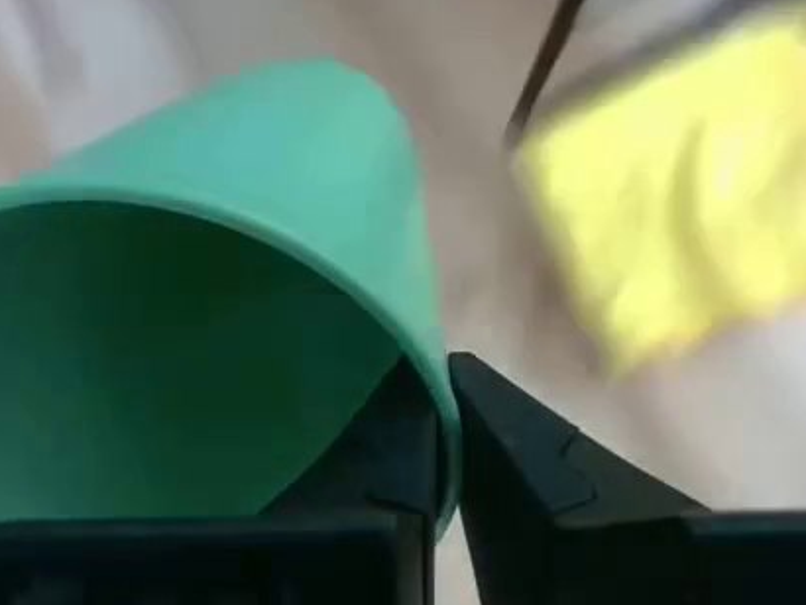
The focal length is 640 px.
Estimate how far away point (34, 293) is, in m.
0.12
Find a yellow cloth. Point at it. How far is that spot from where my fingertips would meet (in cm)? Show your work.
Where the fingertips would meet: at (454, 377), depth ≈ 10.9 cm
Yellow cloth: at (732, 181), depth ≈ 36.0 cm
Forward = object depth - fingertip depth = 36.0 - 10.9 = 25.1 cm
Right of the fingertips ≈ 18.2 cm
Down from the fingertips ≈ -6.7 cm
Total distance = √(forward² + right² + down²) = √(25.1² + 18.2² + (-6.7)²) = 31.7 cm
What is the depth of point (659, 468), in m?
0.35
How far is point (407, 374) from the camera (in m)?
0.09
